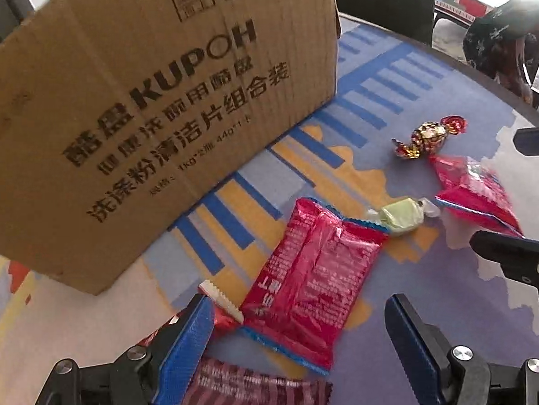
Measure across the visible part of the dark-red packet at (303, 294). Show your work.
Physical span ≈ 7.9 cm
Endpoints: (279, 351), (338, 215)
Apparent span = √((338 − 279)² + (351 − 215)²) = 148 px
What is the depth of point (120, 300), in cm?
15.5
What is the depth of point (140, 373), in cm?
6.3
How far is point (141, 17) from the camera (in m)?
0.069
